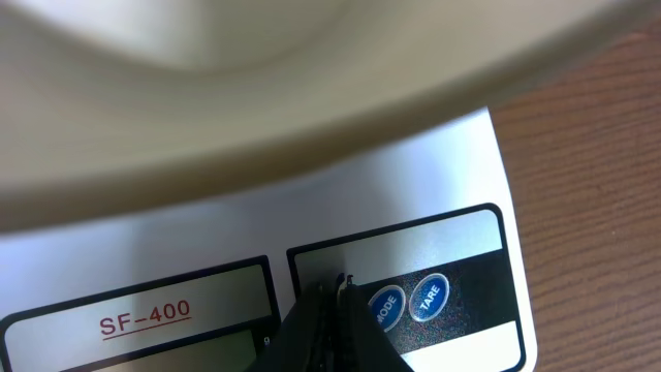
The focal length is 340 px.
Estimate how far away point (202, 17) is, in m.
0.102
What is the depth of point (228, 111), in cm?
9.6
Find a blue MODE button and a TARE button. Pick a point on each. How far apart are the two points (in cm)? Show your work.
Blue MODE button: pixel (382, 306), depth ≈ 10.0 cm
TARE button: pixel (429, 296), depth ≈ 10.2 cm
Difference in the image plane ≈ 1.5 cm
Depth difference = 10.2 − 10.0 = 0.2 cm
Straight-line distance = √(difference in the image plane² + depth difference²) = √(1.5² + 0.2²) = 1.5 cm
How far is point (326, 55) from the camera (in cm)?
10.5
